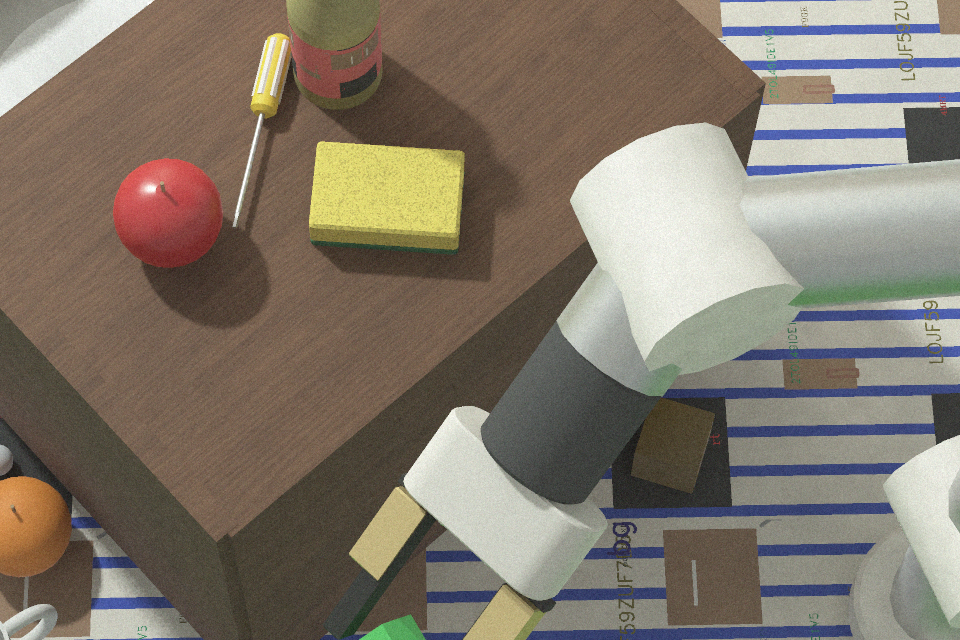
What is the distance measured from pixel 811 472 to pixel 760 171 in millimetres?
245

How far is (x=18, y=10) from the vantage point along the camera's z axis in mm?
2081

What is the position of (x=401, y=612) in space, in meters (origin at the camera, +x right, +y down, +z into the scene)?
(-0.055, 0.206, 1.912)

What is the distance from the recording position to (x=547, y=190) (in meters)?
1.69

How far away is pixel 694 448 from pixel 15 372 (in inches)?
18.89

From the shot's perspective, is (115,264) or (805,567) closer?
(115,264)

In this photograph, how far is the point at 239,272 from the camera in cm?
166.7

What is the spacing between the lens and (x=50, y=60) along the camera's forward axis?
2.05 m

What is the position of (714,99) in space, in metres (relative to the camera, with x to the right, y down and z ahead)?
(0.149, -0.140, 1.719)

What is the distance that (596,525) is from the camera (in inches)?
56.78

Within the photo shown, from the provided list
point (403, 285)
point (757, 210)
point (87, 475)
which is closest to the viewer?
point (757, 210)

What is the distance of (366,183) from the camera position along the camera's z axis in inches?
65.42

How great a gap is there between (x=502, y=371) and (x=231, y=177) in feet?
0.71

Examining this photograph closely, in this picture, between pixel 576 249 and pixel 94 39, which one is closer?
pixel 576 249

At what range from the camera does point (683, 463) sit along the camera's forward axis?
1.91 metres

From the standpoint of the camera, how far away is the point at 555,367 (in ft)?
4.64

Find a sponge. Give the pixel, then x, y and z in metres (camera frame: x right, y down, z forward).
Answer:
(387, 198), at (-0.057, -0.074, 1.658)

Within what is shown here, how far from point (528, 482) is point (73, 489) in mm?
588
